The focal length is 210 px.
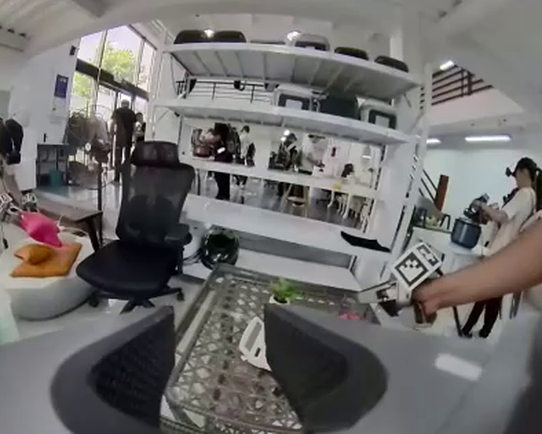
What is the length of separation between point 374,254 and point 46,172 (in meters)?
4.849

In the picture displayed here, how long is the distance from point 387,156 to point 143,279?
215.1cm

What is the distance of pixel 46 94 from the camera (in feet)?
6.287

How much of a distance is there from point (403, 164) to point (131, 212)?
2224 mm

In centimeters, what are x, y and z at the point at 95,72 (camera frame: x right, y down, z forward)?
(-396.4, -350.7, 310.1)

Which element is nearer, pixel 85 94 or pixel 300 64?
pixel 300 64

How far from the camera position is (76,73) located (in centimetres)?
258.0

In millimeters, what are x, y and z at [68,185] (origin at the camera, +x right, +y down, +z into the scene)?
(-3723, -571, 2658)

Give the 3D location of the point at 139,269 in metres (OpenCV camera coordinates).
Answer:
(-0.706, 0.302, 0.970)

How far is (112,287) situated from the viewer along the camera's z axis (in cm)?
80.2

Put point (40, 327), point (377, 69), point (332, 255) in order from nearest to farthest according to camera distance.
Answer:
point (40, 327), point (377, 69), point (332, 255)

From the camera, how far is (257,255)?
2.038 m

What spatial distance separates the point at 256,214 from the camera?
183.5 cm

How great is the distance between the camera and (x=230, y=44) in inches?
43.44

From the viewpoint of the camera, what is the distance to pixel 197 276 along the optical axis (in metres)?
1.564

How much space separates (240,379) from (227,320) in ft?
0.626

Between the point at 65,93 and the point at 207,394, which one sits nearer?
the point at 207,394

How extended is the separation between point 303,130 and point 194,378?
6.277 ft

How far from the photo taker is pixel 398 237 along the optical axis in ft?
4.855

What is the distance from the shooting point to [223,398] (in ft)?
1.123

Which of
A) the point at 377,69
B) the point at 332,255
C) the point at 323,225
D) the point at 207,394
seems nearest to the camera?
the point at 207,394

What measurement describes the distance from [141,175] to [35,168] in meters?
3.098

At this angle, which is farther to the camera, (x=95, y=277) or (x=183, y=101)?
(x=183, y=101)
